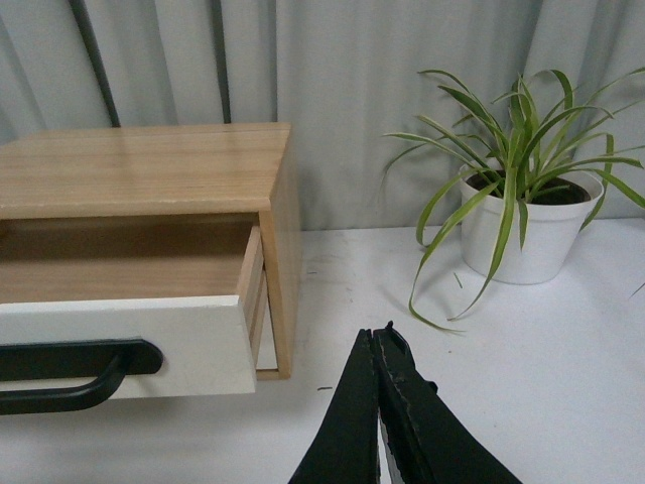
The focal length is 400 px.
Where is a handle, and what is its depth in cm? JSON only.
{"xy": [128, 357], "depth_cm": 24.0}
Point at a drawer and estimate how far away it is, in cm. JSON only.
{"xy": [177, 282], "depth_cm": 36.6}
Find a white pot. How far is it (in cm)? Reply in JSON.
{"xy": [554, 224], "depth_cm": 49.6}
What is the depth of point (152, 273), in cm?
37.8
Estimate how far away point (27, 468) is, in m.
0.357
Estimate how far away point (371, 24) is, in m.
0.531
